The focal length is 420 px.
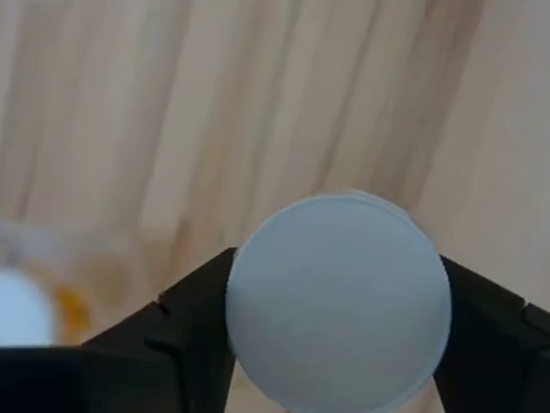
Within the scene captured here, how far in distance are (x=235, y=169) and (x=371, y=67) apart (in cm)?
8.6

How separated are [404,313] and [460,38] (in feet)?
0.565

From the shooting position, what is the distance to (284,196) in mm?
218

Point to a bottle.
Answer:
(339, 306)

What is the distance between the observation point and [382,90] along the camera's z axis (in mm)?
208

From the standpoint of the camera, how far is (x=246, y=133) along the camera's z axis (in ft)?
0.716

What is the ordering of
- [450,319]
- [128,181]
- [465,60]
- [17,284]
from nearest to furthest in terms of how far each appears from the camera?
1. [450,319]
2. [17,284]
3. [465,60]
4. [128,181]

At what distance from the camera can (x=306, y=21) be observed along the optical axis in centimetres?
21.0

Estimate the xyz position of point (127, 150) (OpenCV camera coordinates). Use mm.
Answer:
(-78, -30, 227)

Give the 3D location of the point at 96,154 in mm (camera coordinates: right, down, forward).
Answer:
(-96, -28, 230)

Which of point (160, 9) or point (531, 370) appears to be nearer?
point (531, 370)

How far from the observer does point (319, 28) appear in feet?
0.687

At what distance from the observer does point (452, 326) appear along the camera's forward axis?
8.0 centimetres

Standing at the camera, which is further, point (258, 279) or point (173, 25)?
point (173, 25)

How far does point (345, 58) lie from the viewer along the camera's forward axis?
0.209m

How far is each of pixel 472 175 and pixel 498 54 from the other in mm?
60

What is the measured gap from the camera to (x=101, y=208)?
23.2 centimetres

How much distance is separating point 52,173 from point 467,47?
0.225 meters
